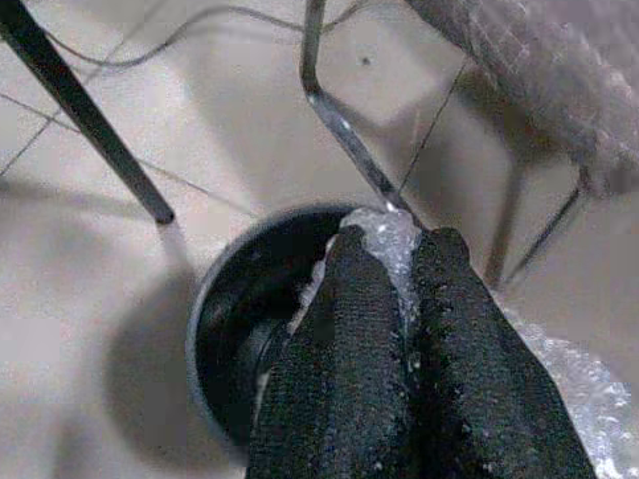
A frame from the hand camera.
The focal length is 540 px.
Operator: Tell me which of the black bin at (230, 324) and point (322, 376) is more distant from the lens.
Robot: black bin at (230, 324)
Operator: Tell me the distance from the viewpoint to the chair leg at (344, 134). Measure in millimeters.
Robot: 826
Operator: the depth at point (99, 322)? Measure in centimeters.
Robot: 73.8
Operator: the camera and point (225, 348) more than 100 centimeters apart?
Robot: Nope
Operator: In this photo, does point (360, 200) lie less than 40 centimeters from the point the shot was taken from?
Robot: Nope
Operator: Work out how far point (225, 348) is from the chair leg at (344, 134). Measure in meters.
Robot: 0.411
